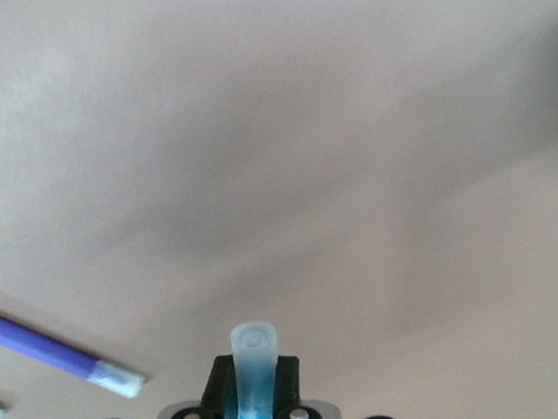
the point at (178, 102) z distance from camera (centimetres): 23.5
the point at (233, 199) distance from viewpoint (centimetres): 26.1
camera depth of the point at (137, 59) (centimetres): 22.6
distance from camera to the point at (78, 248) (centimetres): 28.7
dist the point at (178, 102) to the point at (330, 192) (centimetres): 9.5
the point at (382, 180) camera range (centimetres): 24.8
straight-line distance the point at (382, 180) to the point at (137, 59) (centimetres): 14.2
